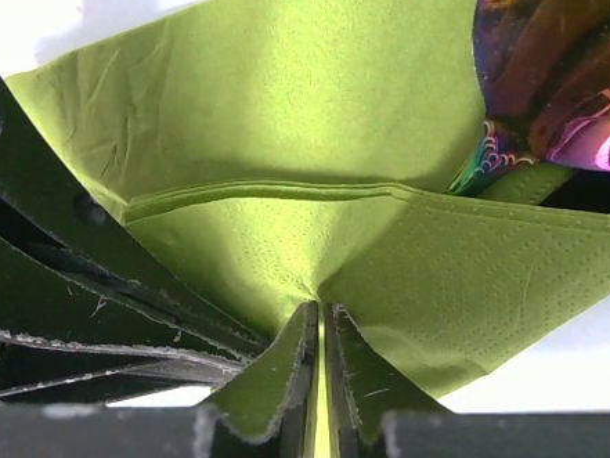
Find the depth of the surface at (296, 252). Use meters. Round it. Answer in a sentence. Answer: Along the camera's viewing axis, the surface at (296, 252) is 0.16 m out.
the depth at the surface at (512, 316)? Use meters. Round it. Answer in a sentence. Answer: The range from the camera to the surface at (512, 316) is 0.13 m.
Less than 0.05 m from the camera: is that where the surface at (566, 181) is? (Y/N) Answer: N
Of the surface at (42, 356) and the surface at (13, 248), which sits deeper in the scene? Answer in a sentence. Answer: Of the surface at (42, 356) and the surface at (13, 248), the more remote from the camera is the surface at (42, 356).
How far does the surface at (592, 330) lie from the point of view of this shot? Use meters. Round it. Answer in a sentence. Answer: The surface at (592, 330) has a depth from the camera of 0.13 m.
The surface at (385, 67) — depth? Use meters. Round it. Answer in a sentence. Answer: The depth of the surface at (385, 67) is 0.12 m.
Using depth, how far is the surface at (512, 316) from the surface at (13, 248)? Use meters. Round it. Answer in a sentence. Answer: The distance from the surface at (512, 316) to the surface at (13, 248) is 0.11 m.
